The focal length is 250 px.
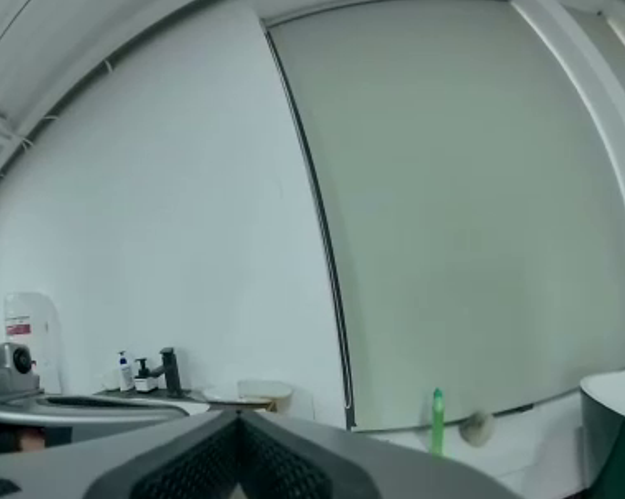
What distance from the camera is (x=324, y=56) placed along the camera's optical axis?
114.4cm

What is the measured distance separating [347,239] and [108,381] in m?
1.183

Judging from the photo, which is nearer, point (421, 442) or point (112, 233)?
point (421, 442)

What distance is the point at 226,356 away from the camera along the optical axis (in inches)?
30.23

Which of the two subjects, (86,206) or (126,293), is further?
(86,206)

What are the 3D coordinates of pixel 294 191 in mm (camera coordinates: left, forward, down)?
(56, 839, -194)

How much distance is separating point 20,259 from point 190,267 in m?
1.612

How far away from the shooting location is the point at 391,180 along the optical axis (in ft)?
3.354

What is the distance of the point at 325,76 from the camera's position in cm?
112.5

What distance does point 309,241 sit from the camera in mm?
808

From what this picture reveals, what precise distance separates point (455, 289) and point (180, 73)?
1558 millimetres

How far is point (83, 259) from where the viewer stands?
910mm

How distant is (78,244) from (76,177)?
1.451 ft

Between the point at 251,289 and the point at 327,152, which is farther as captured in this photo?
the point at 327,152

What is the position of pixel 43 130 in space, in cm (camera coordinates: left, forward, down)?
(204.0, 118.0, -108.8)

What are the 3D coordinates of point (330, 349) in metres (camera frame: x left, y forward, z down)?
(-0.066, 0.746, 0.307)

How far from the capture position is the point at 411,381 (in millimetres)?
904

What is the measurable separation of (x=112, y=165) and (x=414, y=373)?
1.668 m

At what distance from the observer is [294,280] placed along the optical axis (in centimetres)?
79.1

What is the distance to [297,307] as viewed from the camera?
30.57 inches

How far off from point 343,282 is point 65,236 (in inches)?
59.05
